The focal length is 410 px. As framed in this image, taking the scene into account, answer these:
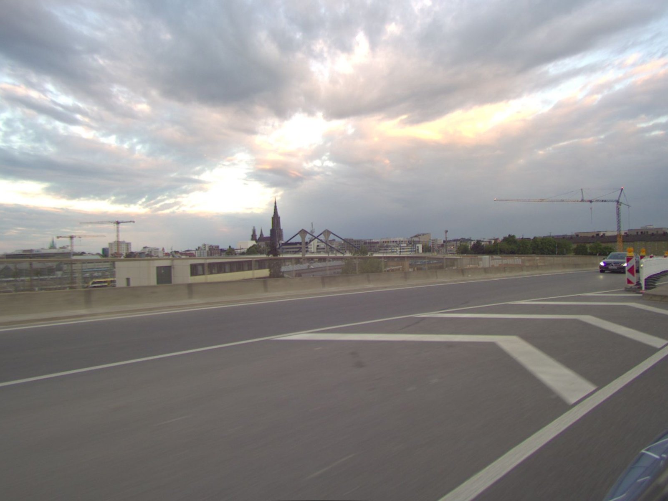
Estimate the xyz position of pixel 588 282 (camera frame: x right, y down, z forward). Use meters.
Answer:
(11.89, 1.42, 19.77)

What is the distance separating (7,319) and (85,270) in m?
3.80

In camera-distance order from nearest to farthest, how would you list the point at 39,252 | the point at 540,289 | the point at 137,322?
the point at 137,322 < the point at 39,252 < the point at 540,289

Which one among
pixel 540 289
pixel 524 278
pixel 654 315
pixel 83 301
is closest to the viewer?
pixel 83 301

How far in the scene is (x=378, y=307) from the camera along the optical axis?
35.2 ft

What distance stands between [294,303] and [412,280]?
8.05 metres

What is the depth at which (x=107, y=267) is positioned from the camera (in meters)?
12.0

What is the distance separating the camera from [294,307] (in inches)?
415

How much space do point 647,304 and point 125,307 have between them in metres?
13.8

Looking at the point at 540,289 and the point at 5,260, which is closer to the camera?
the point at 5,260

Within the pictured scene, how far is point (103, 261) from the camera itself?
12183 mm

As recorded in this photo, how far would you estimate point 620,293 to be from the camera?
14587 millimetres

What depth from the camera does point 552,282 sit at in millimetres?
19569

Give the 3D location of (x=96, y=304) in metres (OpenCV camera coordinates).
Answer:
(-5.45, 1.18, 9.37)

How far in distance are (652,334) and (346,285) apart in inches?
369

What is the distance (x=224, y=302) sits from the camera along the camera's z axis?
11226 millimetres

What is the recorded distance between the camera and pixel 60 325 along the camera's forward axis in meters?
7.92

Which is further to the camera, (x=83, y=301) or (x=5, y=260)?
(x=5, y=260)

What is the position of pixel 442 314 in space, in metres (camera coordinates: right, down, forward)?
(2.50, 1.41, 9.67)

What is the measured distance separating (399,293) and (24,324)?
33.8 ft

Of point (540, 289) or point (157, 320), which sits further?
point (540, 289)

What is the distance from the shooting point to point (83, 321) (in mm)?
8323

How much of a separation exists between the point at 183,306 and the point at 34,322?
316 cm
